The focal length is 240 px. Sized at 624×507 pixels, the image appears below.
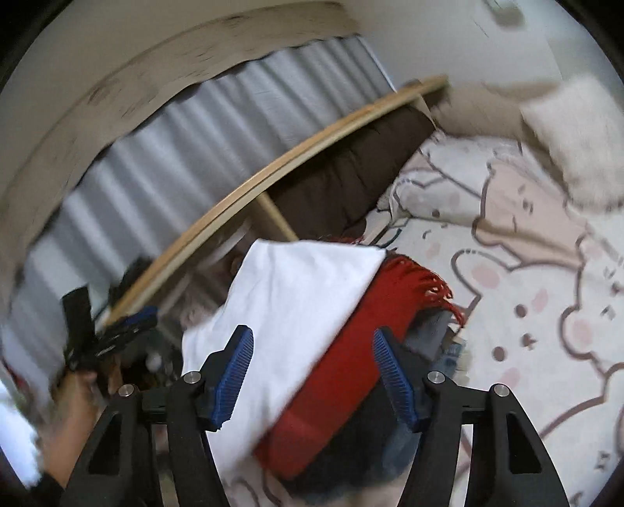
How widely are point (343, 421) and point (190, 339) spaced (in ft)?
0.710

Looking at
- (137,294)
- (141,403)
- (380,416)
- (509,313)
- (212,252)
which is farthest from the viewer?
(212,252)

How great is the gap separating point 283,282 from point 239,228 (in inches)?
11.98

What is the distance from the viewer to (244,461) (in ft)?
0.426

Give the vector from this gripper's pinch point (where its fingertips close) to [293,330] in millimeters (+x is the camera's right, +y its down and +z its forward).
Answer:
(-17, 14, 54)

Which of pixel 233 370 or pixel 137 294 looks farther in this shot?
pixel 137 294

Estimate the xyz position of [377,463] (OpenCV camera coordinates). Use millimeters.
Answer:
(59, 185, 163)

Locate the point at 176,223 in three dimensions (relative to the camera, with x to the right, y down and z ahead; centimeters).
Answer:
(-39.9, -12.5, 60.8)

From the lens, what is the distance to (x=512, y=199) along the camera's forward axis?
33.9 cm

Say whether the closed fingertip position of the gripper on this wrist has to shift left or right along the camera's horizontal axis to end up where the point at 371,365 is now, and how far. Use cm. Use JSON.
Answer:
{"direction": "right", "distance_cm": 4.3}

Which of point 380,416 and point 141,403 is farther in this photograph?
point 380,416

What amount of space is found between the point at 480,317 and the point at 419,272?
19.9 cm

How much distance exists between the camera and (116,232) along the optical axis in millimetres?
512

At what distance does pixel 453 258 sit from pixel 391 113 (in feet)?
1.554

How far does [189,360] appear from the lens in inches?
9.50

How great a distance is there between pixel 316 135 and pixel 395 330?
17.58 inches

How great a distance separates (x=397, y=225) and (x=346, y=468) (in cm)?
54.7

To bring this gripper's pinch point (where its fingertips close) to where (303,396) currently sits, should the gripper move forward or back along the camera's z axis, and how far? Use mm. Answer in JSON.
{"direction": "forward", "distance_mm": 22}

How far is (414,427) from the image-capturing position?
57 mm

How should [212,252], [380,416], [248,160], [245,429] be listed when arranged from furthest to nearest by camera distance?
[248,160]
[212,252]
[380,416]
[245,429]

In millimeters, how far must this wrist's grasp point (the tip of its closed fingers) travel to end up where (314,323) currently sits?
51

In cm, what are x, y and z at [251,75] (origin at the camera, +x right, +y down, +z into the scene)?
(-21.5, -66.4, 61.4)

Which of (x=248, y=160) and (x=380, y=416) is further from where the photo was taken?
(x=248, y=160)

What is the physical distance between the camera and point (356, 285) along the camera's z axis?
186 millimetres

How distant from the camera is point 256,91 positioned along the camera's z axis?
0.640 metres

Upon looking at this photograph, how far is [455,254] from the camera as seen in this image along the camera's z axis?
406 millimetres

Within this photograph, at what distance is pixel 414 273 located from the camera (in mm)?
191
